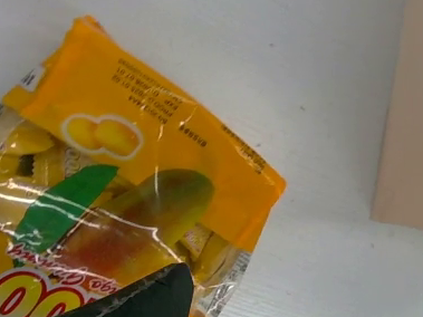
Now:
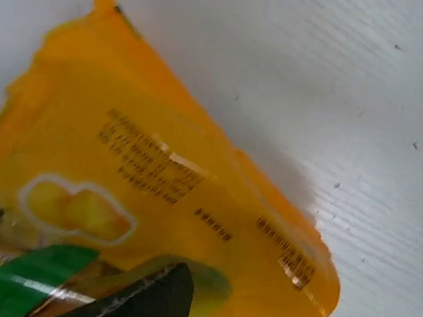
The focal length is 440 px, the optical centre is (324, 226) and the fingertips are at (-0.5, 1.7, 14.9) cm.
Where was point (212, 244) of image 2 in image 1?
[195, 152]
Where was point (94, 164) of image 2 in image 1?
[110, 99]
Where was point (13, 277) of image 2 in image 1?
[53, 204]
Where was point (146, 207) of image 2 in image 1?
[148, 125]
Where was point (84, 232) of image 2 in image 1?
[107, 150]
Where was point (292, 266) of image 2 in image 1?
[250, 156]
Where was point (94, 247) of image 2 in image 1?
[114, 162]
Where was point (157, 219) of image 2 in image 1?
[156, 135]
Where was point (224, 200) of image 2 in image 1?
[197, 115]
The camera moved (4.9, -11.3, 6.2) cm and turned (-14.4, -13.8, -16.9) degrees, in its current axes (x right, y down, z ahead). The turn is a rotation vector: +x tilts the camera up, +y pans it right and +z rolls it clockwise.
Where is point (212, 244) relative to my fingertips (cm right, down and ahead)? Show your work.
In image 1: (195, 152)
Lens distortion: small
Corrected for the turn = (195, 152) rotated by (14.4, 13.8, 16.9) degrees = (342, 15)
Shift in y = 15 - 244 = -229 px
Pixels from centre = 15 - 226 = -211 px
Depth = (focal length * move down - pixels from centre * move ahead) / shift = (440 * (-11.3) - (-211) * 6.2) / (-229) = (-4972 - (-1308.2)) / (-229) = -3663.8 / (-229) = 16.0 cm
Right of the camera = (x - centre x) * depth / focal length = (212 - 324) * 16.0 / 440 = -4.1 cm
Down from the camera = (y - centre y) * depth / focal length = (244 - 226) * 16.0 / 440 = 0.7 cm
Offset = (right, down, depth) - fingertips = (-4.1, 0.7, 16.0) - (-0.5, 1.7, 14.9) = (-3.6, -1.0, 1.1) cm
Would closing now pinch that exact spot? maybe
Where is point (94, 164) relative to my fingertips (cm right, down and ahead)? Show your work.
In image 1: (110, 99)
Lens distortion: small
Corrected for the turn = (110, 99) rotated by (14.4, 13.8, 16.9) degrees = (274, -63)
Shift in y = -63 - 164 = -227 px
Pixels from centre = -63 - 226 = -289 px
Depth = (focal length * move down - pixels from centre * move ahead) / shift = (440 * (-11.3) - (-289) * 6.2) / (-227) = (-4972 - (-1791.8)) / (-227) = -3180.2 / (-227) = 14.0 cm
Right of the camera = (x - centre x) * depth / focal length = (94 - 324) * 14.0 / 440 = -7.3 cm
Down from the camera = (y - centre y) * depth / focal length = (164 - 226) * 14.0 / 440 = -2.0 cm
Offset = (right, down, depth) - fingertips = (-7.3, -2.0, 14.0) - (-0.5, 1.7, 14.9) = (-6.8, -3.7, -0.9) cm
Would closing now pinch that exact spot? no
